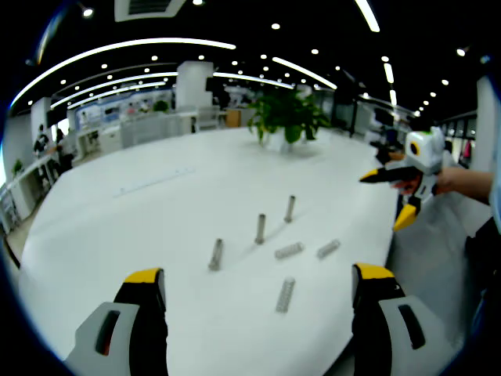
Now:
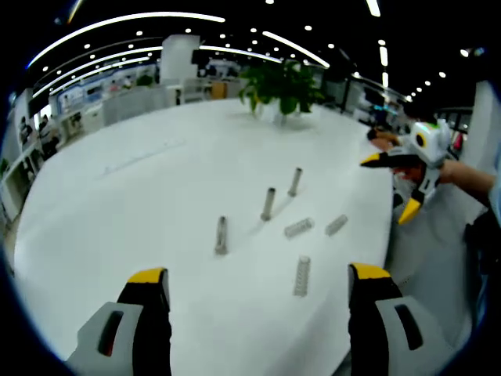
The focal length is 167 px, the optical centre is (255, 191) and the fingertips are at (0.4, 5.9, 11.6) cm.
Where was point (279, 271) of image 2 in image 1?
[264, 289]
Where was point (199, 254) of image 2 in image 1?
[194, 270]
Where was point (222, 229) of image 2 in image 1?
[218, 250]
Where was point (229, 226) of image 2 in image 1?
[225, 247]
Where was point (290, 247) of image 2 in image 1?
[279, 269]
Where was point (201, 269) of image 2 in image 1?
[195, 282]
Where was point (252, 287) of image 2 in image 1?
[238, 302]
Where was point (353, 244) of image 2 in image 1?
[343, 268]
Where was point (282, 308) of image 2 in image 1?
[267, 323]
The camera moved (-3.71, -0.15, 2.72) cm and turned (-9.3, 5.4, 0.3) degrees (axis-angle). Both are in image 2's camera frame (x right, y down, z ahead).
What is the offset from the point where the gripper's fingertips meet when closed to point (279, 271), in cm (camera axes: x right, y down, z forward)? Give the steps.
Same point in image 1: (264, 289)
Lens distortion: noticeable, but triangulation still works here
Without the rotation = (264, 289) rotated by (9.3, -5.4, -0.3) degrees = (249, 255)
Disparity in x = 249 - 279 = -30 px
Pixels from centre = 249 - 255 = -6 px
Depth = (focal length * move right - pixels from centre * move ahead) / disparity = (167 * (-3.71) - (-6) * 2.72) / (-30) = (-619.57 - (-16.32)) / (-30) = -603.25 / (-30) = 20.1 cm
Right of the camera: about 3.1 cm
Down from the camera: about 10.5 cm
Offset = (right, down, depth) - fingertips = (3.1, 10.5, 20.1) - (0.4, 5.9, 11.6) = (2.7, 4.6, 8.5) cm
Between the fingers? no
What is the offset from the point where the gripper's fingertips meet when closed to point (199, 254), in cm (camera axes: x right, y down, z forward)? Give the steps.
Same point in image 1: (194, 270)
Lens distortion: too large to triangulate
Estimated depth: about 20.0 cm
Right of the camera: about -7.4 cm
Down from the camera: about 8.3 cm
Offset = (right, down, depth) - fingertips = (-7.4, 8.3, 20.0) - (0.4, 5.9, 11.6) = (-7.8, 2.4, 8.4) cm
Between the fingers? no
